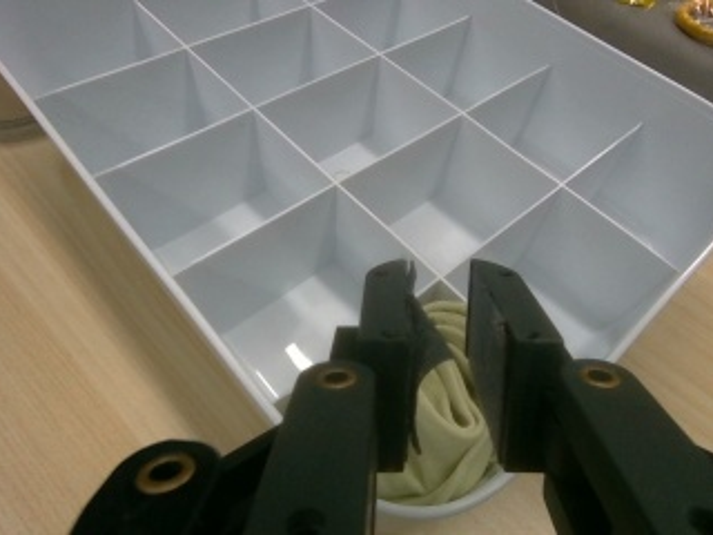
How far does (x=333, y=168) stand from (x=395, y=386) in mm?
224

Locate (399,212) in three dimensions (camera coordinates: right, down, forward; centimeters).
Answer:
(2.4, -3.0, 26.2)

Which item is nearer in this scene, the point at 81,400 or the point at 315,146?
the point at 81,400

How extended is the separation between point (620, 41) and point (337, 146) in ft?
6.738

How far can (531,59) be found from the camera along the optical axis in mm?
267

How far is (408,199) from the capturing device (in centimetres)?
25.9

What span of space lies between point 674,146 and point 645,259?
78mm

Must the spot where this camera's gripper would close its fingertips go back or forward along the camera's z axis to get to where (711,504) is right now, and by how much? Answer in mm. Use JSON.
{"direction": "back", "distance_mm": 65}

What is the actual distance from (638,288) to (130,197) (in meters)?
0.224

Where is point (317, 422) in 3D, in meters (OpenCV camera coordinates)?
(-0.005, 0.020, 0.063)

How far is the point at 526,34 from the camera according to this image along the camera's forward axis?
0.262 meters

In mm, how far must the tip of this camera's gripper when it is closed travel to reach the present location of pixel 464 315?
55

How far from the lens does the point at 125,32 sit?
27.3 centimetres

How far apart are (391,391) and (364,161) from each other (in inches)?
9.05

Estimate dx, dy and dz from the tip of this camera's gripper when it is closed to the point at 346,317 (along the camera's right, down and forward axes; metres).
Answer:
(-0.022, 0.017, 0.118)

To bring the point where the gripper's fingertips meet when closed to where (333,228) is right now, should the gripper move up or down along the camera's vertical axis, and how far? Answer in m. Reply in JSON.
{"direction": "up", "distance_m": 0.024}

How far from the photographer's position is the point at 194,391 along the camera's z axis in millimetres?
210

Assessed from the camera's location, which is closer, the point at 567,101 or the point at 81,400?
the point at 81,400

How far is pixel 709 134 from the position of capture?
213mm

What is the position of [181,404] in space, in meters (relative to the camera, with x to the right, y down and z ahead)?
(-0.072, 0.057, 0.207)

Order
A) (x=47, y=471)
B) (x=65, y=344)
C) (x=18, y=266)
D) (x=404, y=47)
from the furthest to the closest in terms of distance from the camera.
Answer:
(x=404, y=47) → (x=18, y=266) → (x=65, y=344) → (x=47, y=471)

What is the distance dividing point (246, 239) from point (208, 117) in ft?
0.366

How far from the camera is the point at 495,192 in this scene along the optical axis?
243 mm

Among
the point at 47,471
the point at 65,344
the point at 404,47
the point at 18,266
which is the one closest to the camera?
the point at 47,471

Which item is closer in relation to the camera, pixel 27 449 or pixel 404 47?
pixel 27 449

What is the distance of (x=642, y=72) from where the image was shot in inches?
8.87

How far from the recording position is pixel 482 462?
0.140 meters
